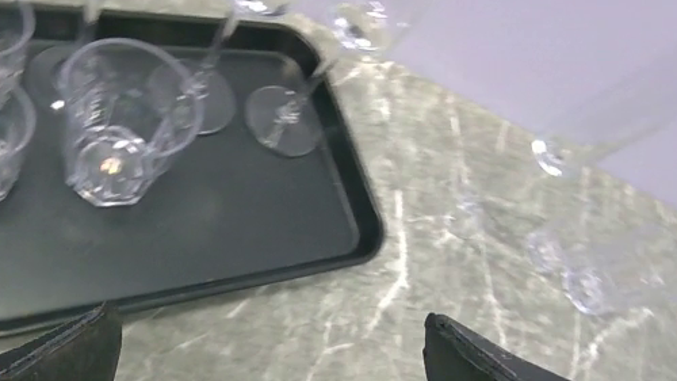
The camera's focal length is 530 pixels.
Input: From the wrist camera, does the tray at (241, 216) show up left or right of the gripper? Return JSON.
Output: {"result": "left"}
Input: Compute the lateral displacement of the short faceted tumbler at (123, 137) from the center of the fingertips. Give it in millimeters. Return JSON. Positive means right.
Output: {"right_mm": -125}
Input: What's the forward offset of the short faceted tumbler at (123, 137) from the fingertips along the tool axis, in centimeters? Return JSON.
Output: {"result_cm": 24.4}
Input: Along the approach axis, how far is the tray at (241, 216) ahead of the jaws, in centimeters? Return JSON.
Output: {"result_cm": 22.0}
